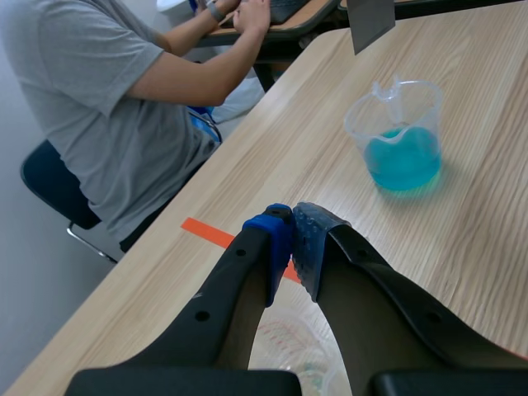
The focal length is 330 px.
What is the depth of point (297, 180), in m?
0.44
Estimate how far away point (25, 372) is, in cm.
41.7
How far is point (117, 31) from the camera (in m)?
0.60
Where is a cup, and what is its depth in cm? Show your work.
Position in the image: (391, 123)
Edge pixels: (392, 189), (393, 85)
Size in the image = √((393 − 392)² + (189 − 85)²) = 104 px
Actual size ≈ 11.5 cm
Depth = focal length × actual size ÷ size in the image = 330 × 11.5 ÷ 104 = 36.5 cm
